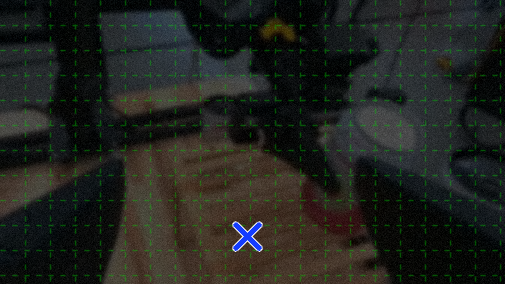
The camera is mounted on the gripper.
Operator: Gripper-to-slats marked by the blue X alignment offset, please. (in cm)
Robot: Right 3.0 centimeters / down 20.6 centimeters.
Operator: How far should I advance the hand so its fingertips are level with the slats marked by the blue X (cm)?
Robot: 22.5 centimeters.
